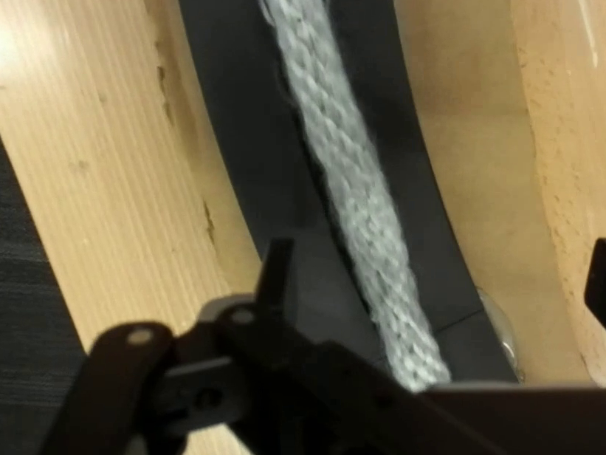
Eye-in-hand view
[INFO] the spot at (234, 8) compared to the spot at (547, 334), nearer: spot at (234, 8)
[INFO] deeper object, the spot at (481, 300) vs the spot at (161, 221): spot at (161, 221)
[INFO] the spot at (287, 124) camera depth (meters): 0.186
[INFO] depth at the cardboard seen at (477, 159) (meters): 0.202
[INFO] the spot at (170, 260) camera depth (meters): 0.272
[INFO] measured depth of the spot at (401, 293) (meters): 0.193
